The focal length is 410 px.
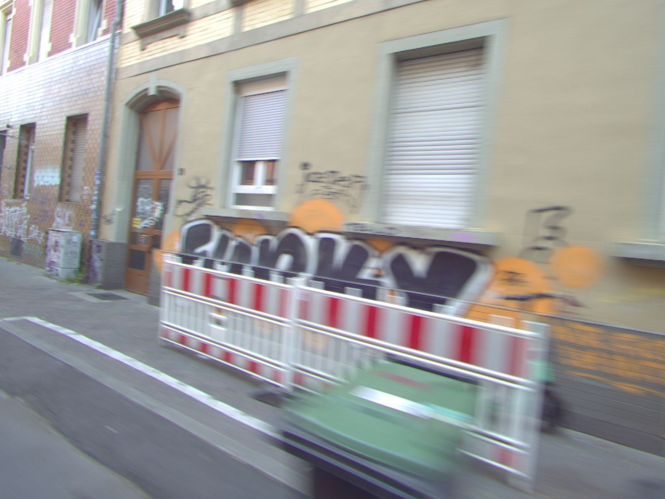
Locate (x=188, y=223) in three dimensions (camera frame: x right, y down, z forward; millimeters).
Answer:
(-2484, -423, 7327)

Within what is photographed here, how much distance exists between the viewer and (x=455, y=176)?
15.5 ft

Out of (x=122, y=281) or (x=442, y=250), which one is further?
(x=122, y=281)

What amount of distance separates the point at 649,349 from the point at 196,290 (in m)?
4.34

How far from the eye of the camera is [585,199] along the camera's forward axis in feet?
12.2

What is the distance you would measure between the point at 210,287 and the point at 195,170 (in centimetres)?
349

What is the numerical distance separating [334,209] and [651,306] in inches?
141

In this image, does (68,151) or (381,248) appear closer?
(381,248)

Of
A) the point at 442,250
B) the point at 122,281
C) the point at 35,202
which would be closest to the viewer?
the point at 442,250

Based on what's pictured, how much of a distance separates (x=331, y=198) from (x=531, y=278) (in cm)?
269

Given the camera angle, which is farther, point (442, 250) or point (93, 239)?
point (93, 239)

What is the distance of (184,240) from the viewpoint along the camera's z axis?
24.4 feet

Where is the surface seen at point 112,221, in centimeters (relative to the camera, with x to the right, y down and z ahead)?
(-458, -57, 891)

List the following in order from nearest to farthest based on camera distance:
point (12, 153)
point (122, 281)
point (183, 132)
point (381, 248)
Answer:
point (381, 248) < point (183, 132) < point (122, 281) < point (12, 153)

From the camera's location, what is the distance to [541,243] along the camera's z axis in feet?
13.0

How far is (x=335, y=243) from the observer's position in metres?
5.40

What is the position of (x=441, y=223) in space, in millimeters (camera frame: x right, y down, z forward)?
(1294, -291, 4785)

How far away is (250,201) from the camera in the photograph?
22.3ft

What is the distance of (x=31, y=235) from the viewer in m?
11.3

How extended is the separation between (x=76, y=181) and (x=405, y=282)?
9347mm

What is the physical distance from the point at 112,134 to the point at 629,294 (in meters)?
9.63

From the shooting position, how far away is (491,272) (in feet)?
13.8

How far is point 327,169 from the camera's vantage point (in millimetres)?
5577
